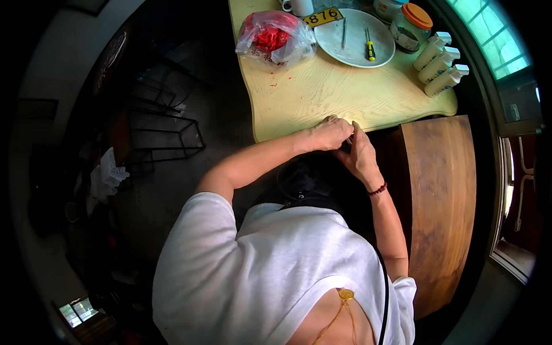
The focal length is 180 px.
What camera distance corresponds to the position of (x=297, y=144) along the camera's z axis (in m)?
0.334

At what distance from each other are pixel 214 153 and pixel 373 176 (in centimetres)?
142.4

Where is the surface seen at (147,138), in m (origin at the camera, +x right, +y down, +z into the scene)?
(-1.558, -0.380, 1.672)

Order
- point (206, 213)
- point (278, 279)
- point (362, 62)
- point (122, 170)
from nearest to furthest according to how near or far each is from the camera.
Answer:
point (278, 279)
point (206, 213)
point (362, 62)
point (122, 170)

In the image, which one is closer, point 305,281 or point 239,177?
point 305,281

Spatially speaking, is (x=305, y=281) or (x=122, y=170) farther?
(x=122, y=170)

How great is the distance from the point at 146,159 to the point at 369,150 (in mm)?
2315

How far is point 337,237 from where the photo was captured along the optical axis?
0.252m

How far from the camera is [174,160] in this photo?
169.9cm

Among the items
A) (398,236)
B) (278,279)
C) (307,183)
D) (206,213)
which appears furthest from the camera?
(307,183)

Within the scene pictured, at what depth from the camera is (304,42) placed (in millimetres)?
430

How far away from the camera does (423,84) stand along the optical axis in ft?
1.447

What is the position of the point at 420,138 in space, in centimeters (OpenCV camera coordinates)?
(41.7, -9.3, 38.5)

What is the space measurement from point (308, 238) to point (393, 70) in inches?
26.13

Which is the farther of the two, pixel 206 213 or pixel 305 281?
pixel 206 213

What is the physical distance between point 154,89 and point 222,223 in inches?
94.28

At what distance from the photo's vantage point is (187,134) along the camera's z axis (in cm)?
158.8

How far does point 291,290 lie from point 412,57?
835 mm

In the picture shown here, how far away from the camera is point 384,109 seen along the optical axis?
0.498 m

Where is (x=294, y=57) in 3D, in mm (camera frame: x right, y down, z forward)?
(54, -361, 478)

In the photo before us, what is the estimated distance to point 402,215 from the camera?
48.9 centimetres

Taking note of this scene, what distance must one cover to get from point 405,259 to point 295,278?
0.982 ft

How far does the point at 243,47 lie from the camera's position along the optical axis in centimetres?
42.1
